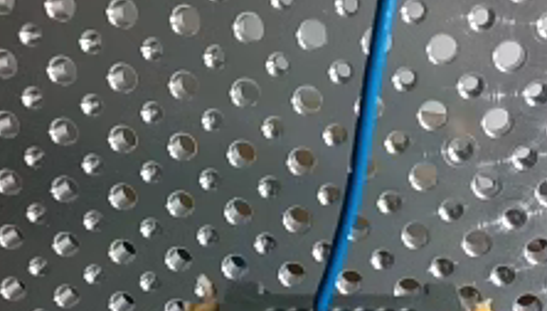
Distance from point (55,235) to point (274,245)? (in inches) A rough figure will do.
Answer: 3 inches
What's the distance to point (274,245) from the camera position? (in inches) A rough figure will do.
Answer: 10 inches
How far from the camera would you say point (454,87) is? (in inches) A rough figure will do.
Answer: 9 inches
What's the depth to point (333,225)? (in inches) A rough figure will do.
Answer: 10 inches
